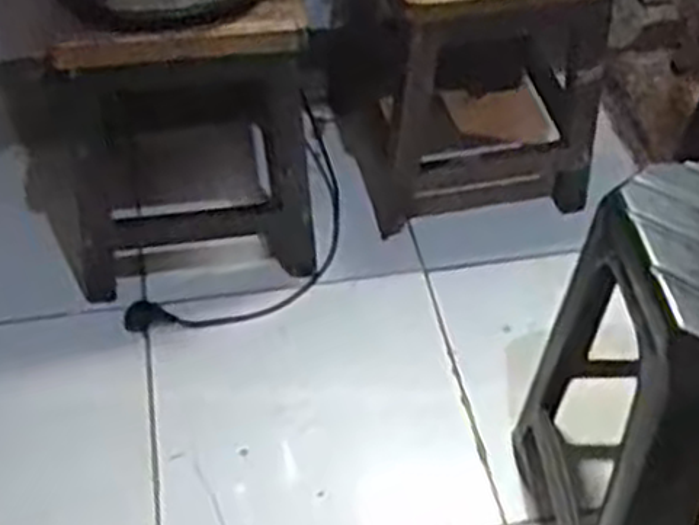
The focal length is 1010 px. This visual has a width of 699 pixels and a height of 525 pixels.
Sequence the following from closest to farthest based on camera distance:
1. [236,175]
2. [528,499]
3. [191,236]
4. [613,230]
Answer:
[613,230] < [528,499] < [191,236] < [236,175]

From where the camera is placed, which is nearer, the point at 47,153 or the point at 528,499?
the point at 528,499

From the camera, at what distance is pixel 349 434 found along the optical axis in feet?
4.374

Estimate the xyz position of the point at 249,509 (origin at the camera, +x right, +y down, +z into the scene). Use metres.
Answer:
(-0.123, 0.300, 1.265)

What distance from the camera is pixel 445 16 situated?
3.945 feet

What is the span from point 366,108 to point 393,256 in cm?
28.7

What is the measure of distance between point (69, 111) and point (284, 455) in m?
0.764

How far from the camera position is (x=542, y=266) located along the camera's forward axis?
1.556 meters

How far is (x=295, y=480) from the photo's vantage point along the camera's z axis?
1290mm

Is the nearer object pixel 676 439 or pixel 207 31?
pixel 676 439

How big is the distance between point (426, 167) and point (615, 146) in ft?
1.254

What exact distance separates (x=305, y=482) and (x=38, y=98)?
842 mm

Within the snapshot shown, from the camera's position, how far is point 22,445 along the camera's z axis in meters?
1.307

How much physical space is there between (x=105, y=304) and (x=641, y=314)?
0.828m

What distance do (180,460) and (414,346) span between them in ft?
1.156

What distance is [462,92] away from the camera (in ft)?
5.553

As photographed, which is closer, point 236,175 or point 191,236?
point 191,236

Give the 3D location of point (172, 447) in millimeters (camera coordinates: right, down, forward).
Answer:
(-228, 235, 1319)

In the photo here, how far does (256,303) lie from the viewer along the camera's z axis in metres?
1.467

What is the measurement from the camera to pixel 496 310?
4.841 feet

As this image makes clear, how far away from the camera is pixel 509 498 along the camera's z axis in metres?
1.263

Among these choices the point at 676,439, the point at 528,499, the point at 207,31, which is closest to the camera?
the point at 676,439

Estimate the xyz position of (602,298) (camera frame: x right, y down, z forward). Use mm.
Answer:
(288, 40, 1159)
